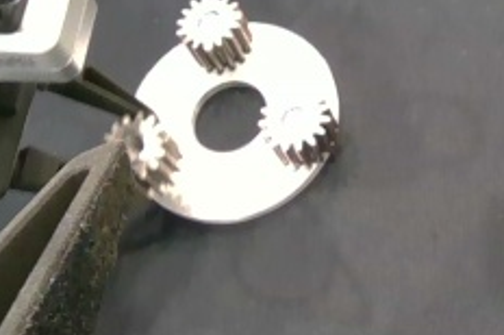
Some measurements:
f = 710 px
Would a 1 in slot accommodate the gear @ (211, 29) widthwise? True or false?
False
